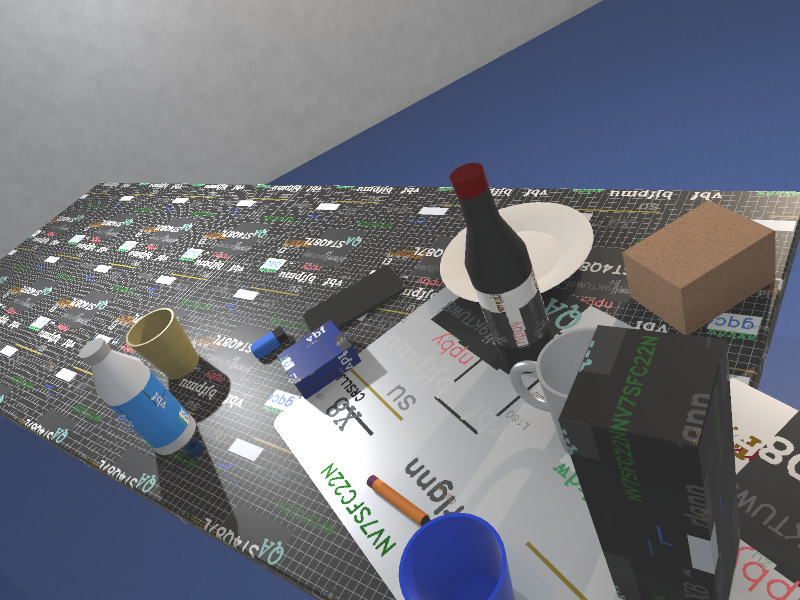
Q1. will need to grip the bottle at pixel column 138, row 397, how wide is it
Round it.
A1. approx. 2 inches

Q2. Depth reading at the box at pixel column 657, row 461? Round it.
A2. approx. 13 inches

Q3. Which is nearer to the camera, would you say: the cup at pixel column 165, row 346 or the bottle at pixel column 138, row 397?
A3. the bottle

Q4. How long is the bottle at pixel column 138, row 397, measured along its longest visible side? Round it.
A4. approx. 7 inches

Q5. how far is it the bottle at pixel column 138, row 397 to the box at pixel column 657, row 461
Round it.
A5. approx. 23 inches

